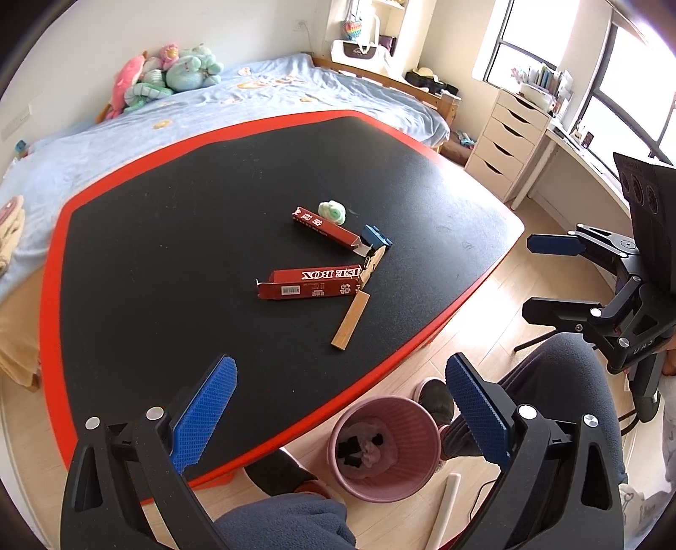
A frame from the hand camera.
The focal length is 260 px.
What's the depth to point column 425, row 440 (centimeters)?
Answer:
Estimated at 43.5cm.
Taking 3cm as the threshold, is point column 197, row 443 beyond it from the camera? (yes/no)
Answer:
yes
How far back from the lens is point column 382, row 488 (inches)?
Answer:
Roughly 16.0in.
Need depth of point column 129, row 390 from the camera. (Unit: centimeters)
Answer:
Approximately 15.2cm.
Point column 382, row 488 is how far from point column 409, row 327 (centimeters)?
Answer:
Approximately 40.8cm.
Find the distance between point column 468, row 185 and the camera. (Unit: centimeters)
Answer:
41.6cm or so.
